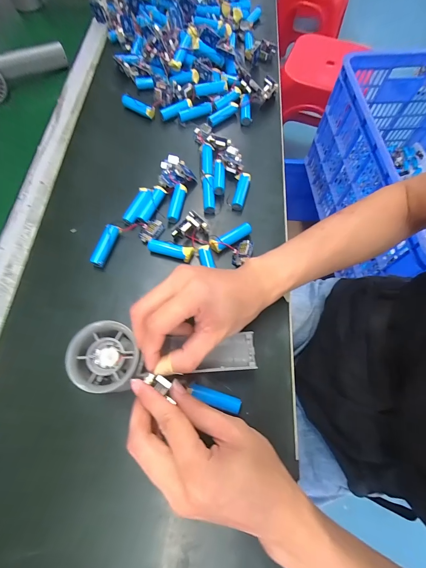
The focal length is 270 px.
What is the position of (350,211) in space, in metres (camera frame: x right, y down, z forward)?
(0.158, -0.083, 0.305)

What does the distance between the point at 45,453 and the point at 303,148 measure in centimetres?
161.8

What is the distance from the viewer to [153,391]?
0.670ft

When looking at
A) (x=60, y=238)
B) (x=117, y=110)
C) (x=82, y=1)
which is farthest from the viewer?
(x=82, y=1)

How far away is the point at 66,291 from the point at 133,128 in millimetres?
266

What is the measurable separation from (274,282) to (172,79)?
0.367 meters

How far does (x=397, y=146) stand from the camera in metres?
0.860

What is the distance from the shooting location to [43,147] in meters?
0.373

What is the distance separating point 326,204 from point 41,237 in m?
0.737

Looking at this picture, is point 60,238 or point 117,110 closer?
point 60,238

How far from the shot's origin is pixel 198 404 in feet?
0.693

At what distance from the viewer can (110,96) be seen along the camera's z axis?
41.2 centimetres

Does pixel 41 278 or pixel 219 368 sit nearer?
pixel 219 368

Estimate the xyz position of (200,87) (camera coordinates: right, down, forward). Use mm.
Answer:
(-17, -282, 382)

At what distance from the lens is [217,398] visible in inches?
9.90

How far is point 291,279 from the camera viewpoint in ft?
0.850

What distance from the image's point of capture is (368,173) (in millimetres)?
587

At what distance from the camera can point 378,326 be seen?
0.363 meters

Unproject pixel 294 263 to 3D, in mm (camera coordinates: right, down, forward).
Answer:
(82, -21, 267)

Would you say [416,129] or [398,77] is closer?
[398,77]

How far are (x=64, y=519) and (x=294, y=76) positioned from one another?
1.154 m

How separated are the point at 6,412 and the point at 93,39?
57.6cm

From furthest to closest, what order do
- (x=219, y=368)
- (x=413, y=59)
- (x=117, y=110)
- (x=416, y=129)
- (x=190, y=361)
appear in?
(x=416, y=129)
(x=413, y=59)
(x=117, y=110)
(x=219, y=368)
(x=190, y=361)
